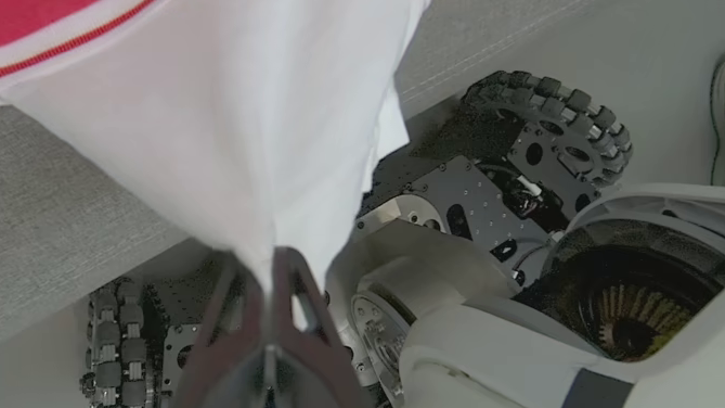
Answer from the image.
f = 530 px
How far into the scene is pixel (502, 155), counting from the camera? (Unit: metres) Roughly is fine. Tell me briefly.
Depth: 0.61 m.
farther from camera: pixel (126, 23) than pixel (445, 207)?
no
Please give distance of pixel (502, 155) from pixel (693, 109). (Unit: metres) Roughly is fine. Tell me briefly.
approx 0.64 m
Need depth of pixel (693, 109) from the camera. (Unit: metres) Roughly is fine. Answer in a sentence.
The camera is 1.06 m from pixel (693, 109).
